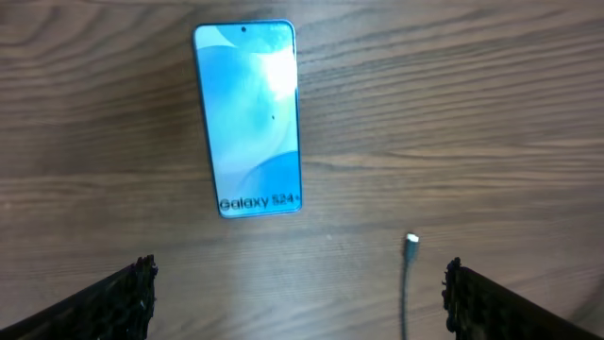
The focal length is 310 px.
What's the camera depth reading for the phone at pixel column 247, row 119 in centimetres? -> 24.4
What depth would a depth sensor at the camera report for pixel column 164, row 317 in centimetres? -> 30.6
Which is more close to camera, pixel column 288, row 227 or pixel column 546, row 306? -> pixel column 288, row 227
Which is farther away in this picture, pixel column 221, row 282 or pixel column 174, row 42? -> pixel column 221, row 282
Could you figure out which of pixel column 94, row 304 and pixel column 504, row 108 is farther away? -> pixel column 504, row 108
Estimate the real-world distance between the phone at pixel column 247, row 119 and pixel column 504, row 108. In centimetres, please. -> 23.7
